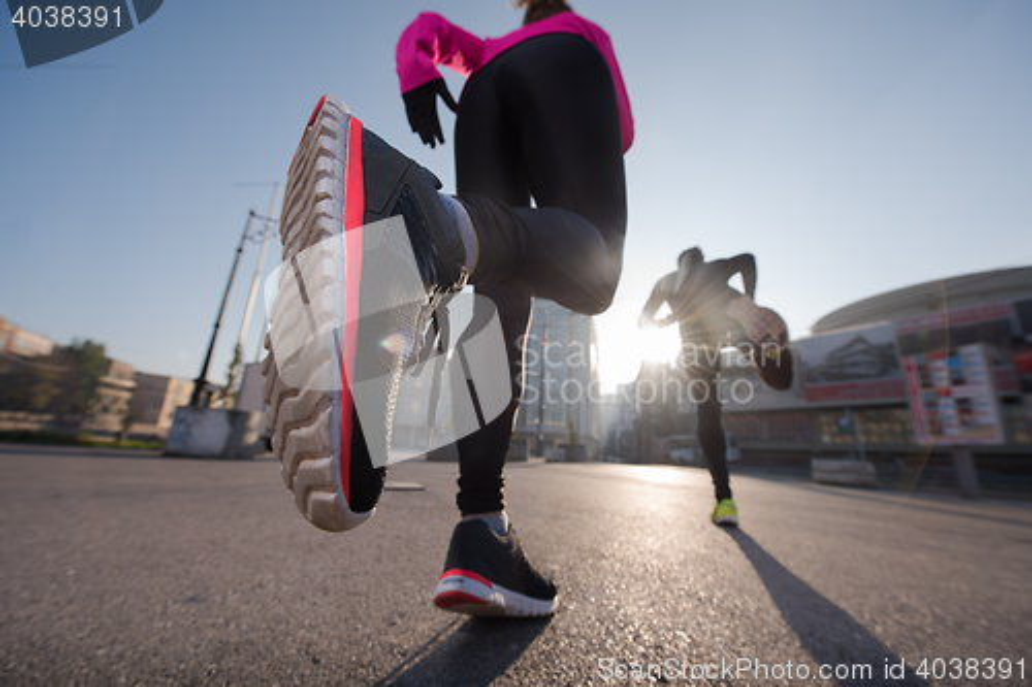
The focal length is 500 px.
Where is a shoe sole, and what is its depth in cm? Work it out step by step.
Position in the image: (308, 232)
Opposite edges: (316, 525), (329, 95)
Span in pixels = √((329 − 316)² + (525 − 95)²) = 430 px
Real span ≈ 25.9 cm
Depth = focal length × real span ÷ span in pixels = 500 × 25.9 ÷ 430 = 30.1 cm
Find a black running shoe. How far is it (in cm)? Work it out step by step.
Position in the image: (349, 310)
Opposite edges: (325, 529), (370, 133)
Span in pixels = √((370 − 325)² + (529 − 133)²) = 399 px
Real span ≈ 24.6 cm
Depth = focal length × real span ÷ span in pixels = 500 × 24.6 ÷ 399 = 30.8 cm
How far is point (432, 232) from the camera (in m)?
0.33
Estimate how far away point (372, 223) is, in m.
0.31
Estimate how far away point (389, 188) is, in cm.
32.1
